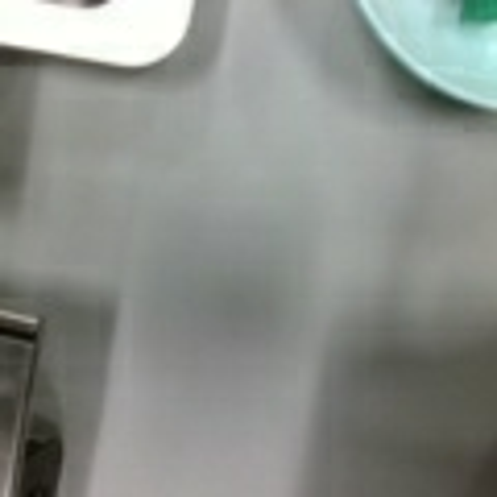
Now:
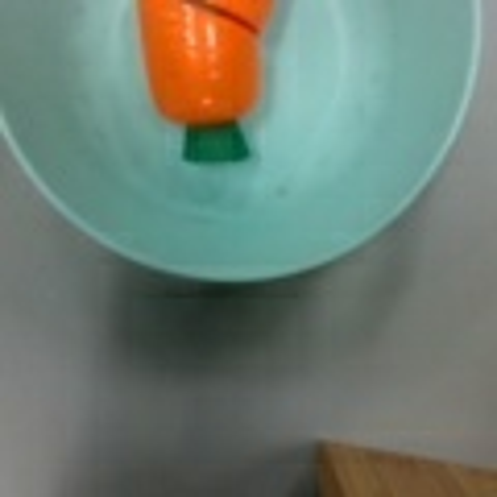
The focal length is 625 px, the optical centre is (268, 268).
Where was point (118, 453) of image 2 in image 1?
[375, 320]
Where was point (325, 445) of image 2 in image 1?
out of view
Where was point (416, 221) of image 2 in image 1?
out of view
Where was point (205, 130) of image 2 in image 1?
out of view
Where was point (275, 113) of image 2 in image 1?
out of view
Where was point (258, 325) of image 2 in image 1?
out of view
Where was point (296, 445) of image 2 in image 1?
out of view
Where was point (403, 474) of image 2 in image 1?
out of view
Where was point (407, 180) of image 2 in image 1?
out of view
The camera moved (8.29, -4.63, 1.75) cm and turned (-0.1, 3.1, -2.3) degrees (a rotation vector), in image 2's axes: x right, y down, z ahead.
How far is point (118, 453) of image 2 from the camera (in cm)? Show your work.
Same point in image 1: (375, 320)
Lens distortion: small
Corrected for the turn = (375, 320) rotated by (0.1, -3.1, 2.3) degrees = (338, 322)
Disparity in x = 338 - 118 = 220 px
Pixels from centre = 338 - 268 = 70 px
Depth = (focal length × move right - pixels from centre × move ahead) / disparity = (625 × 8.29 - 70 × 1.75) / 220 = (5181.25 - 122.5) / 220 = 5058.75 / 220 = 23.0 cm
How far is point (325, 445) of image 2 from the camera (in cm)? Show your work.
Same point in image 1: out of view, so can't triangulate
Depth ≈ 23.1 cm
